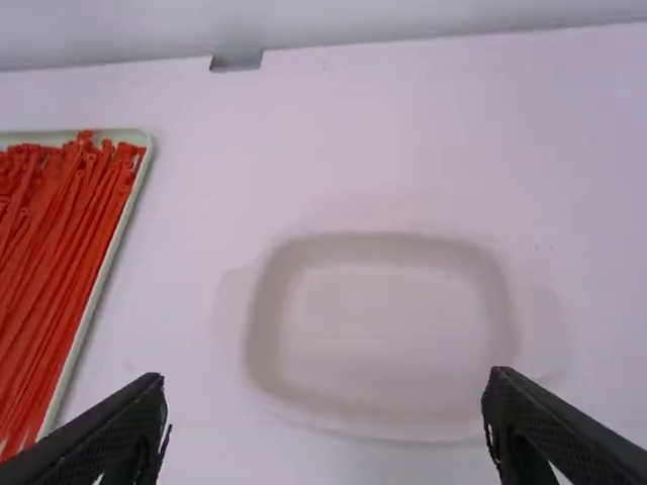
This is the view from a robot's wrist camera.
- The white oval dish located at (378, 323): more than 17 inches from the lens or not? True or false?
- false
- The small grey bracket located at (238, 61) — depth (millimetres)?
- 478 millimetres
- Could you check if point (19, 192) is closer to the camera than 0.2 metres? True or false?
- false
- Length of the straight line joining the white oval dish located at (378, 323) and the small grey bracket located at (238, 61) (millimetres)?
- 364 millimetres
